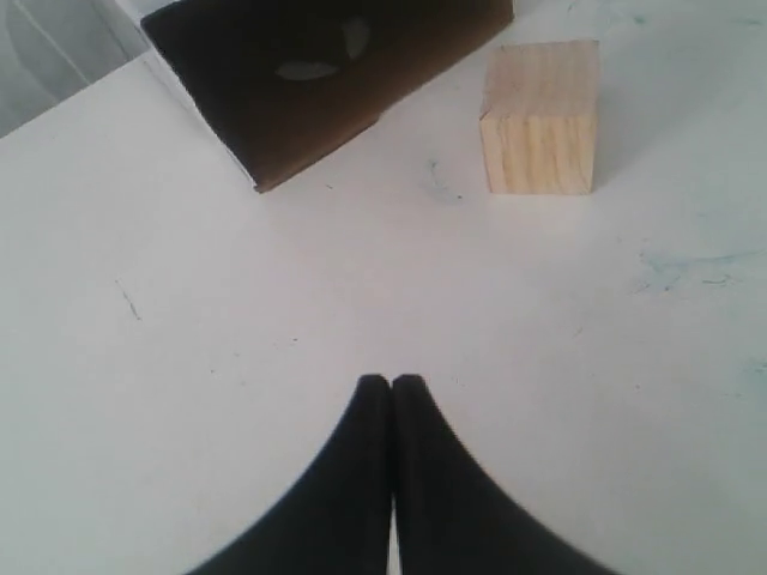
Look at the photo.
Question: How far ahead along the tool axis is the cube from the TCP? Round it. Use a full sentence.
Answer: Counting only the direction the gripper points, the cube is ahead of the jaw tips by 24 cm.

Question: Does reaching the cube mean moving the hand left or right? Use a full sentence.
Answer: Relative to my fingers, the cube is on my right.

